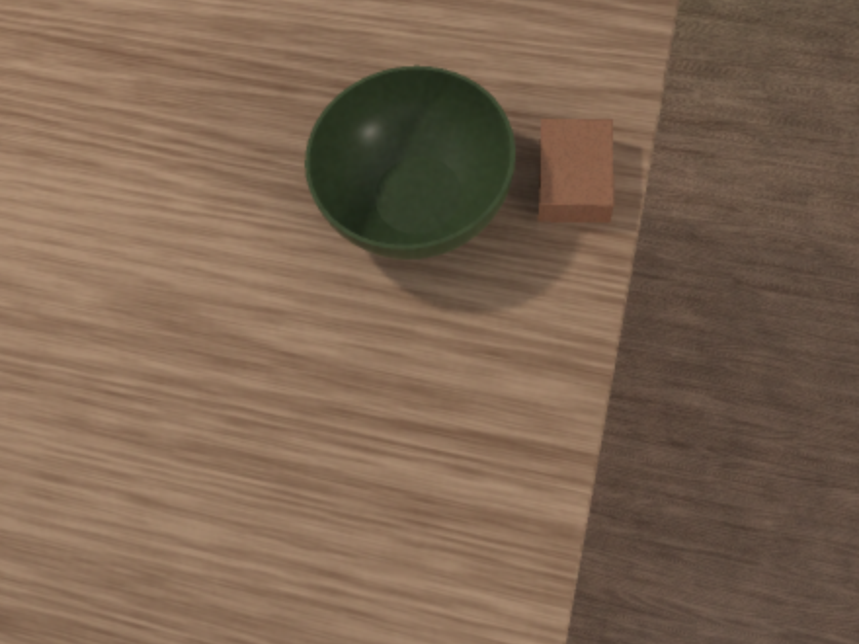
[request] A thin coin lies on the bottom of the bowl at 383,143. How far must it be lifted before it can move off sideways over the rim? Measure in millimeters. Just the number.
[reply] 56
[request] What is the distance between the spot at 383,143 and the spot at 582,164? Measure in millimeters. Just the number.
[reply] 147
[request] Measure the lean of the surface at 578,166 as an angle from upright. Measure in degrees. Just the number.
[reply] 90
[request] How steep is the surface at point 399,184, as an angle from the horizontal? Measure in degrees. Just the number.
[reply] 0
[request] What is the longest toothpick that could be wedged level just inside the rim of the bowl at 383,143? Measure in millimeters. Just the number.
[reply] 136
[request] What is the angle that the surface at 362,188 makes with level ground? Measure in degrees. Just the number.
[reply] 34
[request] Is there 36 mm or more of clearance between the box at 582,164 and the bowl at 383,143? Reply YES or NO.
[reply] NO
